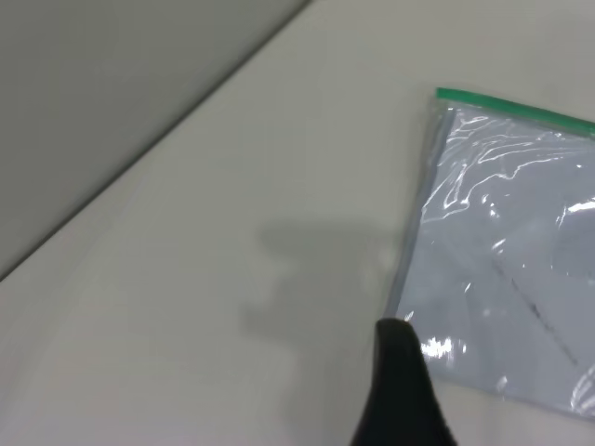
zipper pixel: x=511, y=105
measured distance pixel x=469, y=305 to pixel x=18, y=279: 39.0 centimeters.
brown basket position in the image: Not visible.
